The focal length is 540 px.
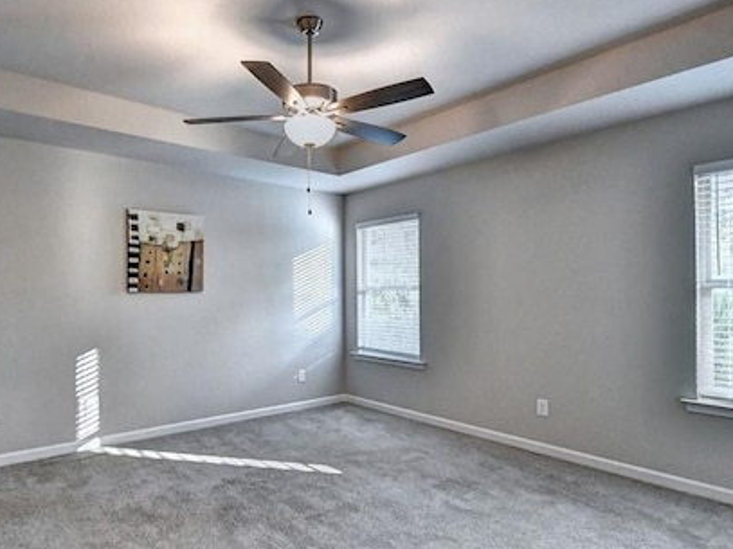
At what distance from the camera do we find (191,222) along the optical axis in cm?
472

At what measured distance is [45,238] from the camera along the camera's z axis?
12.6 feet

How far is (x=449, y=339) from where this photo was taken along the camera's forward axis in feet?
16.7

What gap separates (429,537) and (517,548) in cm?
42

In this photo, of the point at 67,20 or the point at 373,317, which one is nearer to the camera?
the point at 67,20

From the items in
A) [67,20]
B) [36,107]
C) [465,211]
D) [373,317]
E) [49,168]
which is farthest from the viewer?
[373,317]

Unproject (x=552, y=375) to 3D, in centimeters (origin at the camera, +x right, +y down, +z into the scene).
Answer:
(138, 78, 439)

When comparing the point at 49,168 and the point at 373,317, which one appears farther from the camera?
the point at 373,317

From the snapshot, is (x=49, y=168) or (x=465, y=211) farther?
(x=465, y=211)

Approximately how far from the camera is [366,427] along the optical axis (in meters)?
4.98

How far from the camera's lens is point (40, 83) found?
3.31 meters

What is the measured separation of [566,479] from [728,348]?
126 cm

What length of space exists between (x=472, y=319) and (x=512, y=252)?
68 centimetres

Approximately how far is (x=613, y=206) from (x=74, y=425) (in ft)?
14.1

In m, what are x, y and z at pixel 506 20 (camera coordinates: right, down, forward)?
(0.70, -1.30, 2.96)

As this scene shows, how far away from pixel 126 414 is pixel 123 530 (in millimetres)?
1771

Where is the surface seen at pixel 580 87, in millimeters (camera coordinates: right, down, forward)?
(1269, -1132, 3542)

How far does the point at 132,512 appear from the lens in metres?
2.91

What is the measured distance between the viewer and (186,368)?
471 centimetres

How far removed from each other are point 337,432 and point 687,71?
3518 millimetres

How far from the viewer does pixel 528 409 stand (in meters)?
4.52

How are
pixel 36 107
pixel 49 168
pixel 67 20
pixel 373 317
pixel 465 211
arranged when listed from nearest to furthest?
1. pixel 67 20
2. pixel 36 107
3. pixel 49 168
4. pixel 465 211
5. pixel 373 317

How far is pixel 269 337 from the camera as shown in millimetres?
5368
